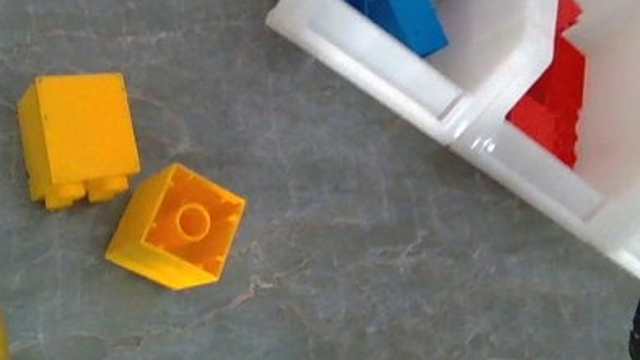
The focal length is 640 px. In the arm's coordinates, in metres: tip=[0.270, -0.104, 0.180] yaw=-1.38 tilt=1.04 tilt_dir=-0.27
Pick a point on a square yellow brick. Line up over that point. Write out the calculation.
Square yellow brick: pixel (74, 116)
Going straight down, the gripper lands at: (23, 357)
Offset right in the image ≈ -0.003 m
Offset up in the image ≈ 0.078 m
Image right, in the arm's axes = (cos(yaw), sin(yaw)) = (cos(-1.38), sin(-1.38)) = (0.190, -0.982)
Image up, in the arm's axes = (-sin(yaw), cos(yaw)) = (0.982, 0.190)
Move = offset right × image right + offset up × image up = -0.003 × (0.190, -0.982) + 0.078 × (0.982, 0.190) = (0.076, 0.018) m
Goal = tip + move = (0.270, -0.104) + (0.076, 0.018) = (0.346, -0.086) m
Length of the move = √(0.076² + 0.018²) = 0.078 m
Lined up before the move (within 0.02 m)? 0.078 ≥ 0.02, so no
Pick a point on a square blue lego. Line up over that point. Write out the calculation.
Square blue lego: pixel (403, 7)
Going straight down, the gripper lands at: (23, 357)
Offset right in the image ≈ 0.155 m
Offset up in the image ≈ 0.176 m
Image right, in the arm's axes = (cos(yaw), sin(yaw)) = (cos(-1.38), sin(-1.38)) = (0.190, -0.982)
Image up, in the arm's axes = (-sin(yaw), cos(yaw)) = (0.982, 0.190)
Move = offset right × image right + offset up × image up = 0.155 × (0.190, -0.982) + 0.176 × (0.982, 0.190) = (0.202, -0.119) m
Goal = tip + move = (0.270, -0.104) + (0.202, -0.119) = (0.472, -0.223) m
Length of the move = √(0.202² + (-0.119)²) = 0.234 m
Lined up before the move (within 0.02 m)? 0.234 ≥ 0.02, so no
